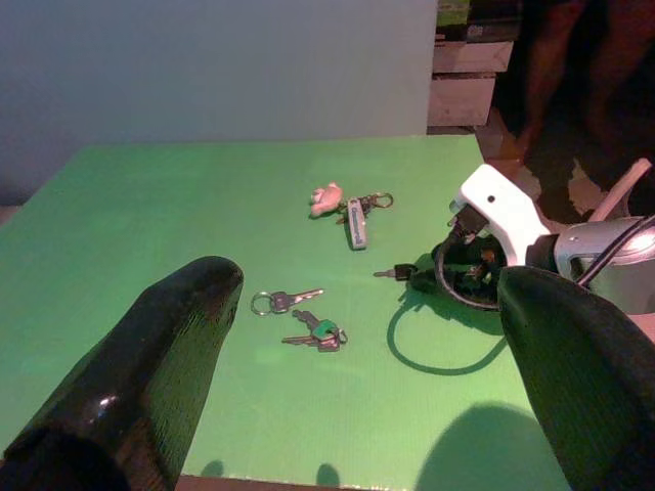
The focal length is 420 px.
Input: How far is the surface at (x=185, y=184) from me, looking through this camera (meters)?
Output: Somewhere near 0.550 m.
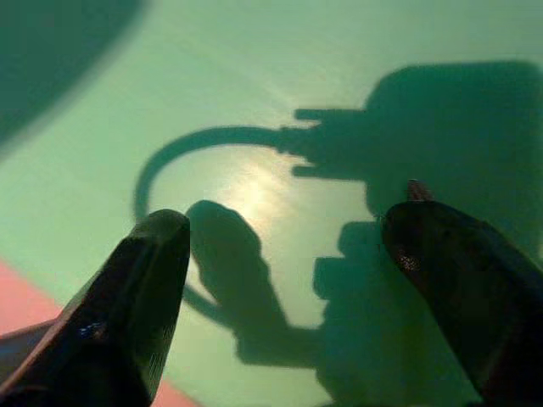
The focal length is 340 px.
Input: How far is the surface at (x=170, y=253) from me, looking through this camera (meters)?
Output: Somewhere near 0.078 m.
